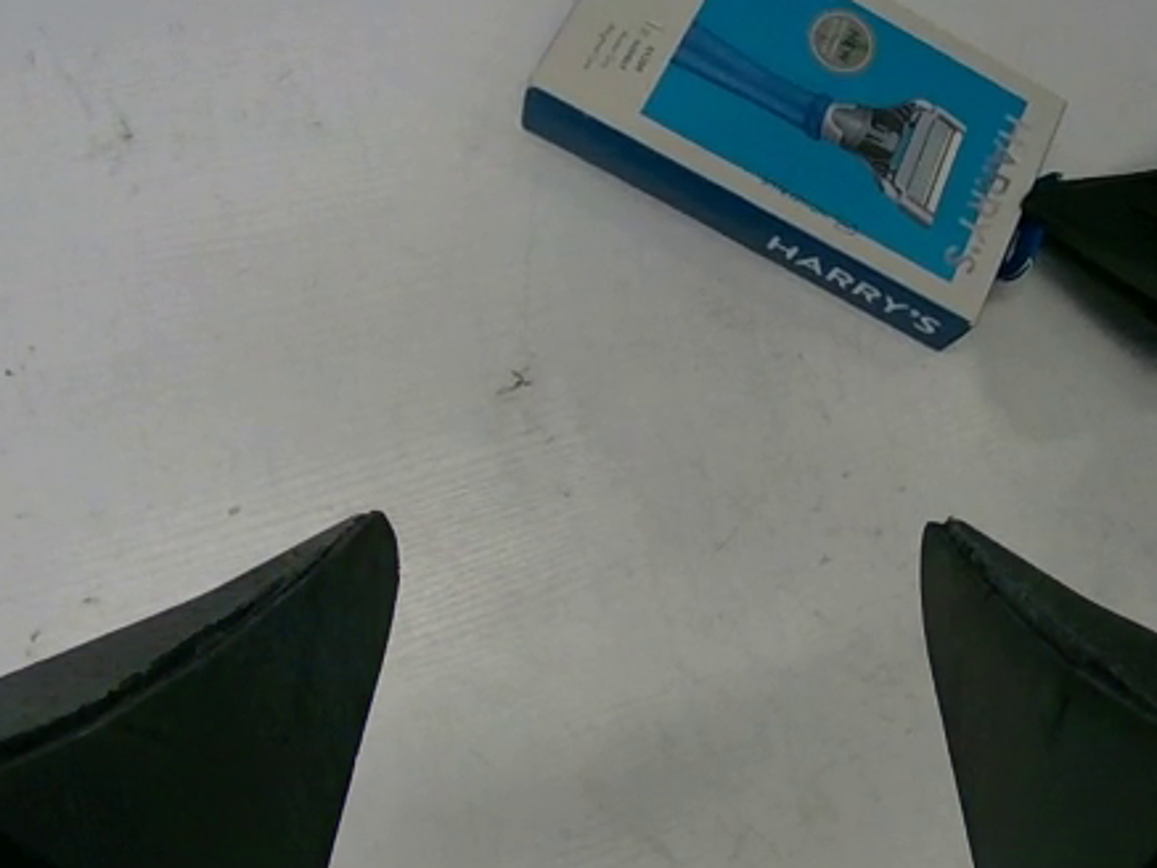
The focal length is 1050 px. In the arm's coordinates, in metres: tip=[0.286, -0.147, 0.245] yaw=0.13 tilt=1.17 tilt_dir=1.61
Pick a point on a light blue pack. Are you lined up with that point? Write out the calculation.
Light blue pack: at (721, 72)
Where the gripper would land if lowered straight down: (552, 637)
Error right in the image ≈ 0.050 m
Error up in the image ≈ 0.207 m
Image right, in the arm's axes = (cos(yaw), sin(yaw)) = (cos(0.13), sin(0.13)) = (0.992, 0.130)
Image up, in the arm's axes = (-sin(yaw), cos(yaw)) = (-0.130, 0.992)
Move = error right × image right + error up × image up = 0.050 × (0.992, 0.130) + 0.207 × (-0.130, 0.992) = (0.023, 0.212) m
Goal = tip + move = (0.286, -0.147) + (0.023, 0.212) = (0.309, 0.065) m
Distance to move = √(0.023² + 0.212²) = 0.213 m
Lined up (within 0.02 m)? 0.213 ≥ 0.02, so no
